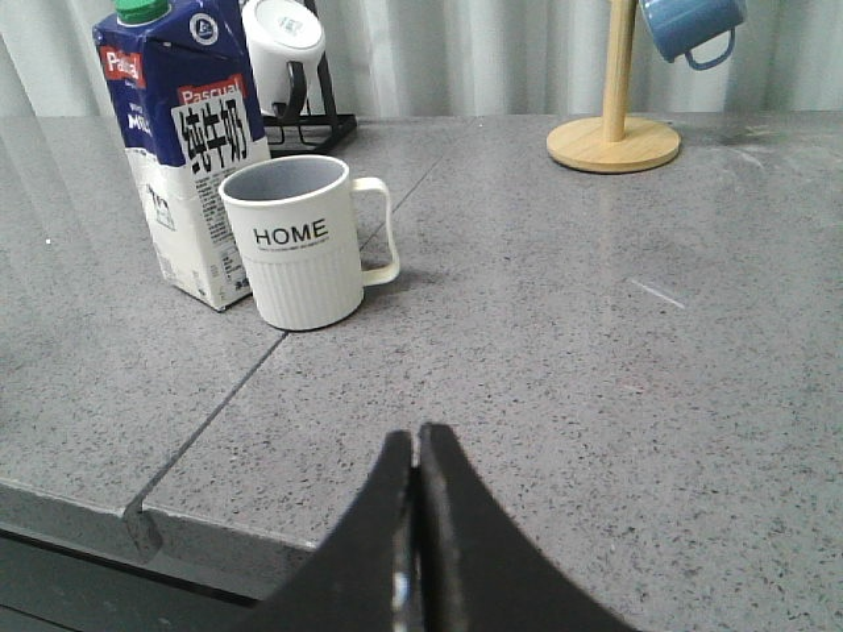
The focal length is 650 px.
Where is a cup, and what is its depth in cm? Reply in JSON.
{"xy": [287, 204], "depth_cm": 38.3}
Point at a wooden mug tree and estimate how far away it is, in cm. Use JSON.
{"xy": [610, 144], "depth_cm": 63.5}
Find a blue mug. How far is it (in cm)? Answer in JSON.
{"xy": [680, 25], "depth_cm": 55.0}
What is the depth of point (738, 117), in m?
0.70
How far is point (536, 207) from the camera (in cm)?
56.4
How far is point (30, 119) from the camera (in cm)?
104.4
